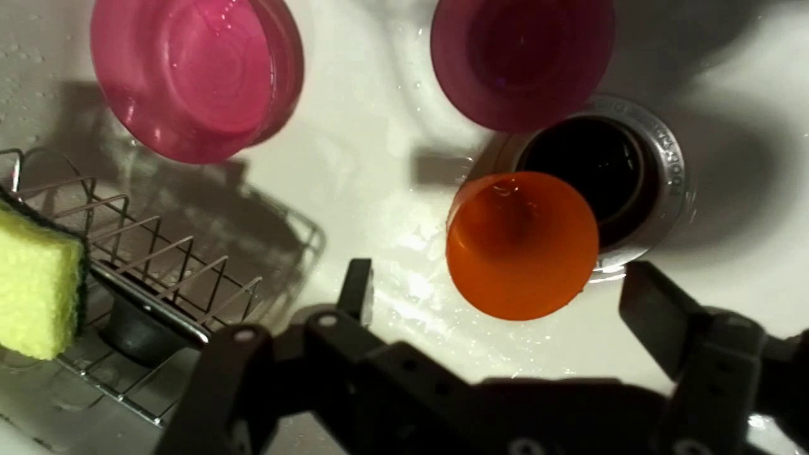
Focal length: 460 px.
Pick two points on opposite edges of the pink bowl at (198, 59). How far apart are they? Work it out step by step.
Real span ≈ 12.5 cm
Opposite edges: (98, 81), (302, 81)
Apparent span = 302 − 98 = 204 px
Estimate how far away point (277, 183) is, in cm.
33.9
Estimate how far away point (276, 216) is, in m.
0.345
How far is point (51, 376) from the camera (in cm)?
23.4
